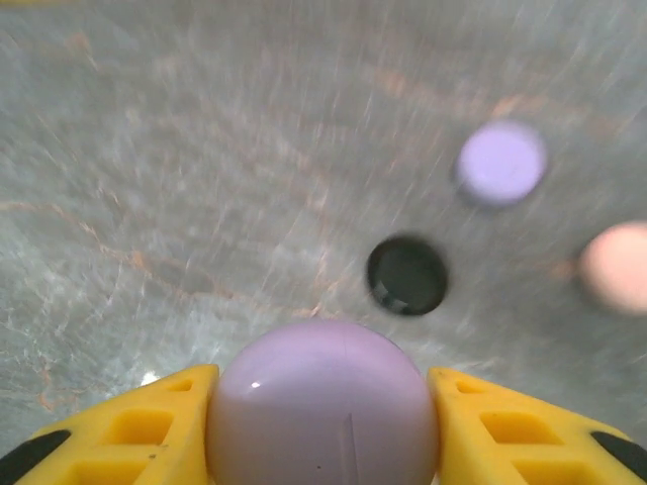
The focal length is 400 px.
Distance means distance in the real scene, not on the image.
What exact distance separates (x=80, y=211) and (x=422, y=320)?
0.779ft

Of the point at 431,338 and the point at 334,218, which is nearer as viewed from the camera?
the point at 431,338

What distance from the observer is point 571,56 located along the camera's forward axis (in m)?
0.268

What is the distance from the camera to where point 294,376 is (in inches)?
2.93

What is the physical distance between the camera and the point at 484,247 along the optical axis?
0.244 meters

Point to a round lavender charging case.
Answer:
[324,409]

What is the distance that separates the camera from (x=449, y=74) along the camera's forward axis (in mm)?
271

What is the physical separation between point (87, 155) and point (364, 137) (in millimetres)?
195

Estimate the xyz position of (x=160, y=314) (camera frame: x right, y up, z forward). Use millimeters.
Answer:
(-106, -48, 248)

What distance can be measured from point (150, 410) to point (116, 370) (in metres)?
0.204

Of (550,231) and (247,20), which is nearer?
(550,231)

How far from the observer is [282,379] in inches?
2.93

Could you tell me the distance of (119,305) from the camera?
0.826 feet

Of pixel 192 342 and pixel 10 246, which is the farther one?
pixel 10 246

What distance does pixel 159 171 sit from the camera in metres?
0.270

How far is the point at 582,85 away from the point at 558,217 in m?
0.096

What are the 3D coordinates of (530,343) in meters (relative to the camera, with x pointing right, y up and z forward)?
(0.119, -0.061, 0.230)

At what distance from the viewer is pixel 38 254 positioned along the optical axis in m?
0.263
